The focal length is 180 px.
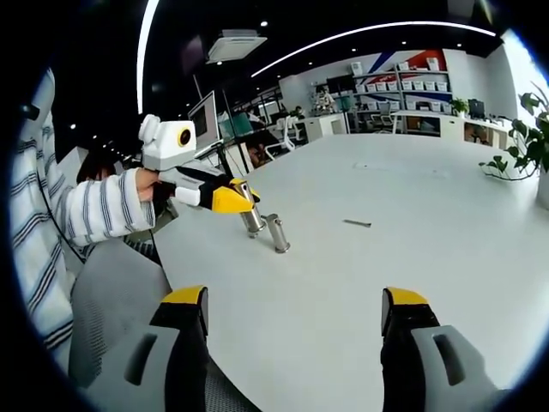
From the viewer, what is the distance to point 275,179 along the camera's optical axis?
0.61 m

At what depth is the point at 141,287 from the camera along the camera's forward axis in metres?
0.23

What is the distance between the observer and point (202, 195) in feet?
0.65

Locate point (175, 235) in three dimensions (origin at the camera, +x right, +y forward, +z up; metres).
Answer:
(-0.322, 0.457, -0.073)

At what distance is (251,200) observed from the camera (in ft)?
0.71

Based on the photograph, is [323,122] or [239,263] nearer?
[239,263]

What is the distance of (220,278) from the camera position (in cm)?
27.3

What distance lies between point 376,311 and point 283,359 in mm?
113

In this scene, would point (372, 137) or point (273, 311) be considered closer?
point (273, 311)

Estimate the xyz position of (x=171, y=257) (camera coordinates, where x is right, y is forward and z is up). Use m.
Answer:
(-0.275, 0.362, -0.114)

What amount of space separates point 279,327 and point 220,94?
2346mm

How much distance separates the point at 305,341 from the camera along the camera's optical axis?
157 mm

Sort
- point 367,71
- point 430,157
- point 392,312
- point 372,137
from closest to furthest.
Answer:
1. point 392,312
2. point 430,157
3. point 372,137
4. point 367,71

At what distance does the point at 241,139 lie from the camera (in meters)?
1.91

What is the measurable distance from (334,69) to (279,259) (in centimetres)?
590.5

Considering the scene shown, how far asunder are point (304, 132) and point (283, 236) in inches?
144.88

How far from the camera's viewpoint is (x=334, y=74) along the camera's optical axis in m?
4.15
